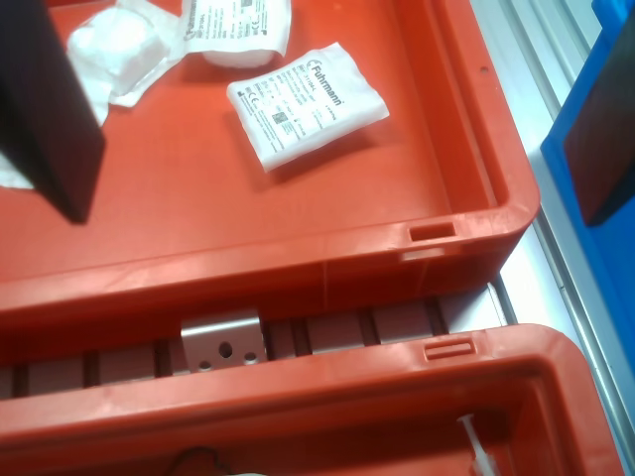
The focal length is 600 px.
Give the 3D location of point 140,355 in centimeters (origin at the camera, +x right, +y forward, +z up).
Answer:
(-10.0, 34.2, -7.0)

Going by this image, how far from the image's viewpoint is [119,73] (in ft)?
1.35

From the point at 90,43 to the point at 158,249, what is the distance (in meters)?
0.15

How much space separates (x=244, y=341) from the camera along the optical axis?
31.3cm

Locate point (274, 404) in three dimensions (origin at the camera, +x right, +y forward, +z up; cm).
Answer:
(-1.9, 25.7, -7.3)

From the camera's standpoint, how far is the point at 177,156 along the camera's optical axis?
1.318ft

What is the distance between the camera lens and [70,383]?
0.34 meters

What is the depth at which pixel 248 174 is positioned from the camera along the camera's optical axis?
0.39 meters

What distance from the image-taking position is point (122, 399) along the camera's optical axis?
254 mm

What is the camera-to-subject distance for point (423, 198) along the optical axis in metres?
0.38

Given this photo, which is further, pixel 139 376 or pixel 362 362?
pixel 139 376

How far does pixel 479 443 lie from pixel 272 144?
0.677 ft

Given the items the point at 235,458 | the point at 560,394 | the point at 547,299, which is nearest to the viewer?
the point at 560,394

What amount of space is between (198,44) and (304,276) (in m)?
0.20

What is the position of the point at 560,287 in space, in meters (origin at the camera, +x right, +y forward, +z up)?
(0.142, 0.358, -0.033)

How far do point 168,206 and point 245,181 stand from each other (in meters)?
0.05

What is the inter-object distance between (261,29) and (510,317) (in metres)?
0.24

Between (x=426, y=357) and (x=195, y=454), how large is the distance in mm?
134

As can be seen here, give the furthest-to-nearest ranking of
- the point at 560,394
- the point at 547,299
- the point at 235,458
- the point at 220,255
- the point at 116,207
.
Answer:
the point at 116,207 → the point at 547,299 → the point at 235,458 → the point at 220,255 → the point at 560,394

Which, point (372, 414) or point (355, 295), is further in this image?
point (355, 295)

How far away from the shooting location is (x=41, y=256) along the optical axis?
1.217 ft

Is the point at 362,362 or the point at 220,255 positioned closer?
the point at 362,362

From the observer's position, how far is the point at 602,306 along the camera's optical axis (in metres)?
0.35
